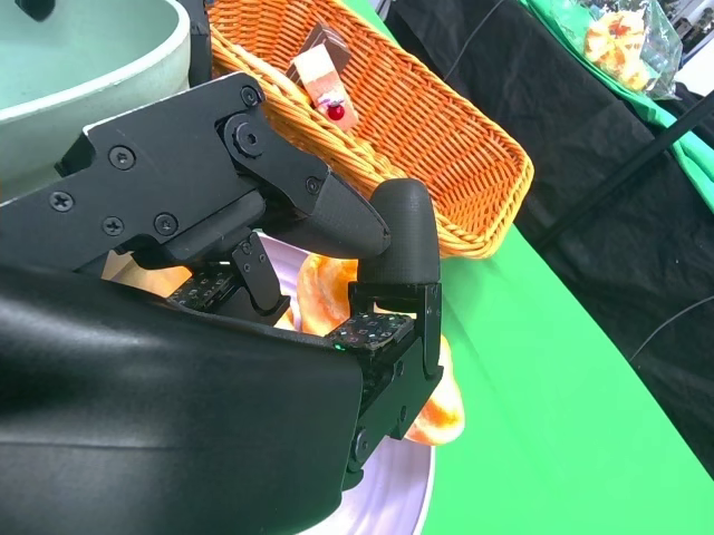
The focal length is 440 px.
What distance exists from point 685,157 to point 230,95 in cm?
79.4

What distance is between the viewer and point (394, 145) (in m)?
0.451

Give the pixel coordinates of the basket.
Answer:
(423, 145)

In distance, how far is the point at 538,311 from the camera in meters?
0.392

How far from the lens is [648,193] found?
71.0 cm

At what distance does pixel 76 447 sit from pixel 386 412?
0.084 metres

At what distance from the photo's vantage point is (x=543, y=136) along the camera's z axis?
0.844 metres

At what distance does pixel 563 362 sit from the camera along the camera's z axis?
14.27 inches

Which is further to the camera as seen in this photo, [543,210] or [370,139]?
[543,210]

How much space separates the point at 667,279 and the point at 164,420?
81.2cm

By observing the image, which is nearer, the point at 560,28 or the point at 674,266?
the point at 674,266

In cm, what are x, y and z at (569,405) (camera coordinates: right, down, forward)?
(16.2, 10.8, 33.4)

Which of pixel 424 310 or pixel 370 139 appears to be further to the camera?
pixel 370 139

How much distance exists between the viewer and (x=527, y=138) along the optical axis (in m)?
0.870

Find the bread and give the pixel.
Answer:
(328, 285)

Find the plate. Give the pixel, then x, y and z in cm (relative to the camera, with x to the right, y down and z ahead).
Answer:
(385, 490), at (1.2, 11.2, 21.5)

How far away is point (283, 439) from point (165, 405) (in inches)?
1.09

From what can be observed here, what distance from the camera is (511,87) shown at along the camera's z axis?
2.909ft

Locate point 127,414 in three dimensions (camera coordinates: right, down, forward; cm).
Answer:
(-3.5, 2.2, 6.5)

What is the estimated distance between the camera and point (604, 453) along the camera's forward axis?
31.8 cm
